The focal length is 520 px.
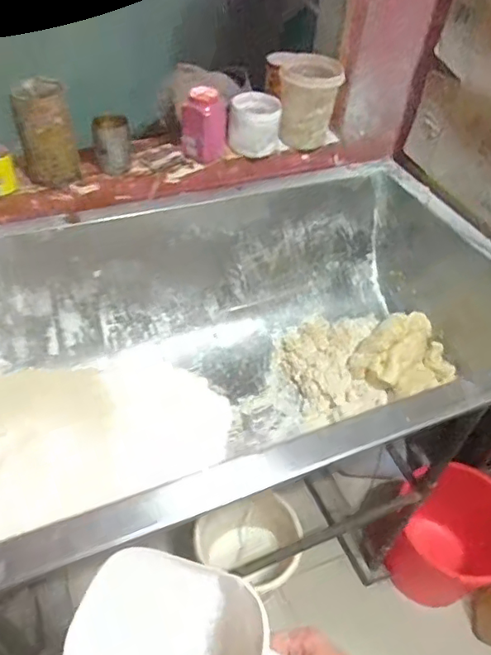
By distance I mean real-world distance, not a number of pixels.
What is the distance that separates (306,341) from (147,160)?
1.854 feet

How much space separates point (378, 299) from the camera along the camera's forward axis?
4.722ft

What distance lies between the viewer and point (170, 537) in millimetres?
1145

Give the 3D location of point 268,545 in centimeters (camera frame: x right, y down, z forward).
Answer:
(6.0, 57.1, 137.4)

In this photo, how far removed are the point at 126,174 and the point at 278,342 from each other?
0.533m

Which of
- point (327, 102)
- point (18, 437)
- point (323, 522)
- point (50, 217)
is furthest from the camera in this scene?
point (323, 522)

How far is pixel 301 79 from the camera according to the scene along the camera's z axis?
116.4 cm

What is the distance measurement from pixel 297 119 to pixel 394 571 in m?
1.178

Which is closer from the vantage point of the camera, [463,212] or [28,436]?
[28,436]

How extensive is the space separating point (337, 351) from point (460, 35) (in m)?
0.727

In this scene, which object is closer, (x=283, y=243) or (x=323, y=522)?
(x=283, y=243)

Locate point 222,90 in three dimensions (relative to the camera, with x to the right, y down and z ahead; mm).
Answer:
(-69, -716, 1586)

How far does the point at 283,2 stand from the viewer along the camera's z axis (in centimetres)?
145.8

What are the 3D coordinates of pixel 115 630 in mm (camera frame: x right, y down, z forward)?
(-126, 294, 509)

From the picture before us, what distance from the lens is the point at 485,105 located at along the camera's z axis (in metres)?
1.059

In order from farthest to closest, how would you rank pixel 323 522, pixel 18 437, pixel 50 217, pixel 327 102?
1. pixel 323 522
2. pixel 327 102
3. pixel 50 217
4. pixel 18 437

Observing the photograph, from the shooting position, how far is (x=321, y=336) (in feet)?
4.319

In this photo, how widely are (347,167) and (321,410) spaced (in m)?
0.608

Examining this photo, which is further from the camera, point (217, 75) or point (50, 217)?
point (217, 75)

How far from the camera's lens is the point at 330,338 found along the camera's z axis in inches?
51.68

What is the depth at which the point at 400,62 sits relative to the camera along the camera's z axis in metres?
1.198

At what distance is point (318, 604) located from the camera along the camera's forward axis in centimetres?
139.9

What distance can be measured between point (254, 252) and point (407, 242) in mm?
389
